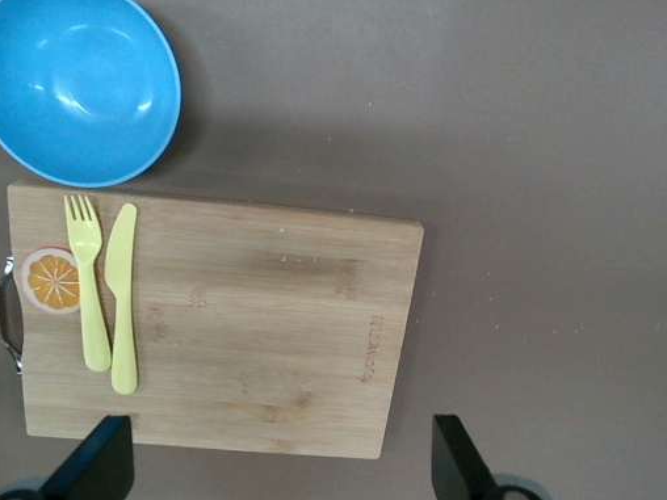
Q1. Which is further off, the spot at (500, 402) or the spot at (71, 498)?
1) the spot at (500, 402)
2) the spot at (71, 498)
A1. 1

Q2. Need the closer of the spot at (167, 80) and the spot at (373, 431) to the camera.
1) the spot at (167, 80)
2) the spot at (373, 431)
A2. 1

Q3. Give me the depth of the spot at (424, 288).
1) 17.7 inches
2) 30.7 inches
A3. 1

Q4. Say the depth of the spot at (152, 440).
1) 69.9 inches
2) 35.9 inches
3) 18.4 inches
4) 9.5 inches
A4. 3

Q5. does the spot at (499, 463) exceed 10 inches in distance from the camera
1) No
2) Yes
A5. 2

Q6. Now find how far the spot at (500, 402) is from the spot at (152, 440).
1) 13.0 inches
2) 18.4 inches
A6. 1

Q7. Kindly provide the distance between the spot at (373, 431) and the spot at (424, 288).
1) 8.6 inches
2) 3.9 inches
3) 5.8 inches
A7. 3

